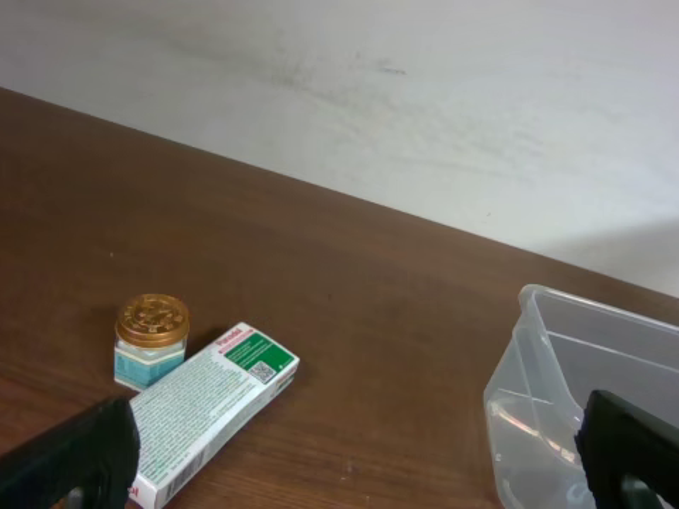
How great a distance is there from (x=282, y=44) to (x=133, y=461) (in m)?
0.559

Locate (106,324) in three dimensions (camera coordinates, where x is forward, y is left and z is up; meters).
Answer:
(0.328, 0.162, -0.049)

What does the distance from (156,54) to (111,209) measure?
255 mm

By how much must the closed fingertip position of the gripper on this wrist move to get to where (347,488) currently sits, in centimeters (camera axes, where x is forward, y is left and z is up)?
(17.0, -0.1, -10.2)

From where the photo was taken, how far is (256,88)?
1.955 ft

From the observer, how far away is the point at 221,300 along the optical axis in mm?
380

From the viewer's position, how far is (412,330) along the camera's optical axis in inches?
16.18

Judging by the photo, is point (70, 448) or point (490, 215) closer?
point (70, 448)

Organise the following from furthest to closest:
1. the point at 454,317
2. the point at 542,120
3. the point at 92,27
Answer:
the point at 92,27 > the point at 542,120 > the point at 454,317

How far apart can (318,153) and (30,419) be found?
1.484 ft

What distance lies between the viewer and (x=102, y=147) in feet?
1.859

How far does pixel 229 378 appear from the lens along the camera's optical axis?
0.910 ft

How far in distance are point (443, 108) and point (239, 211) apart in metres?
0.281

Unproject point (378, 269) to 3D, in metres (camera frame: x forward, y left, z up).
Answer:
(0.486, -0.042, -0.016)

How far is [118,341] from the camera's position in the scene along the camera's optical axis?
270 millimetres

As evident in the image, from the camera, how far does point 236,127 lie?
62.4cm

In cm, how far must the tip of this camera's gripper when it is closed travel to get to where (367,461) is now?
21.2

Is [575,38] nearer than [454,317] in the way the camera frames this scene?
No

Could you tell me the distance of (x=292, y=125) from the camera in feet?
2.004

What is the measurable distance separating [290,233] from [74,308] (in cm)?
22.6

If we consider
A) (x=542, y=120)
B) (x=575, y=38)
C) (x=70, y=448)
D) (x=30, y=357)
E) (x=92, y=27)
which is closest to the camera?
(x=70, y=448)

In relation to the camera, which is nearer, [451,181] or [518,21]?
[518,21]

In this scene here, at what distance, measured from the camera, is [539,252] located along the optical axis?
63.6 cm

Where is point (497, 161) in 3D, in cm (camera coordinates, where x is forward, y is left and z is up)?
(58.9, -20.6, 12.1)

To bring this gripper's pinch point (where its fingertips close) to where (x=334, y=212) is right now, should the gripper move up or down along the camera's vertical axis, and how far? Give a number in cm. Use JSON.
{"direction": "up", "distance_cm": 8.6}

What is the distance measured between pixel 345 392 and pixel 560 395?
0.146 metres

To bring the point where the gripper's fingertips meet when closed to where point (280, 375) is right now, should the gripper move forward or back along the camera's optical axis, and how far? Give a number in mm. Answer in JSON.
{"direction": "forward", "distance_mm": 196}
